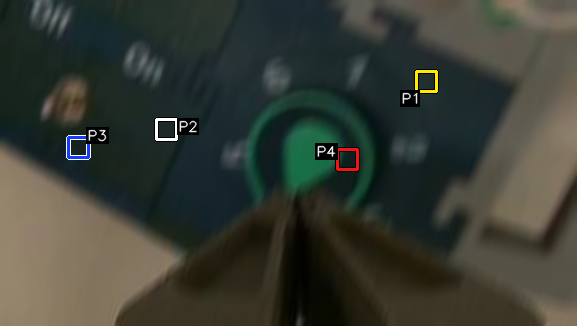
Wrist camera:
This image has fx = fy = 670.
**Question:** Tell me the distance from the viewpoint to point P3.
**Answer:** 27.1 cm

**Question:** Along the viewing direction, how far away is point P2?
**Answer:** 25.9 cm

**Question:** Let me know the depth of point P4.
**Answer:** 22.0 cm

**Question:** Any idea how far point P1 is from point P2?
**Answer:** 10.0 cm

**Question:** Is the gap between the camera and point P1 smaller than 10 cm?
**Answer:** no

